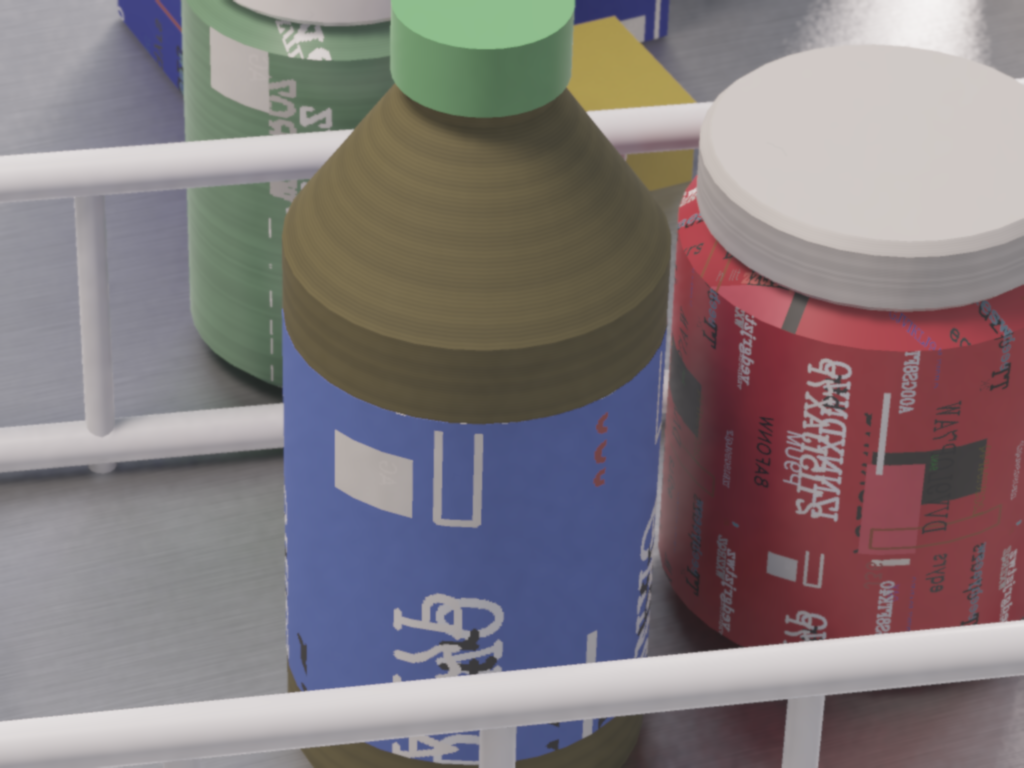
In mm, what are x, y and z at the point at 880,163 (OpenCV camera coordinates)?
(66, -39, 685)

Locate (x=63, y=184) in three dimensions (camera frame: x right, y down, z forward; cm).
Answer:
(-8.5, -3.8, 72.7)

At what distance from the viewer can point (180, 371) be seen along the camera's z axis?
31.47 inches

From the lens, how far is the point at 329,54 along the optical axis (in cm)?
73.8

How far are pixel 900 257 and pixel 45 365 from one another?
0.699 ft

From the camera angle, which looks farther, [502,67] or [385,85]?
[385,85]

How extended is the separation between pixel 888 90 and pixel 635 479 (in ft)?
0.309

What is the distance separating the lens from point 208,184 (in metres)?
0.734

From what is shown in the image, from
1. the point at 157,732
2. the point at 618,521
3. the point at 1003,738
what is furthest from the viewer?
the point at 1003,738

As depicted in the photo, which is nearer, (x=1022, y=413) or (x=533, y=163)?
(x=533, y=163)

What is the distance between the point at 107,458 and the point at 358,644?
112mm

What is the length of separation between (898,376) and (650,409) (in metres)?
0.048

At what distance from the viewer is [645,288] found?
0.642 metres

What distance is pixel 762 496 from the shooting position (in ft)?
2.302

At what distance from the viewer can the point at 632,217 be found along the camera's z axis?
25.34 inches

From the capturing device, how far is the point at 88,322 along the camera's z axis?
74.9cm

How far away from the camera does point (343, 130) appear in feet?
2.426
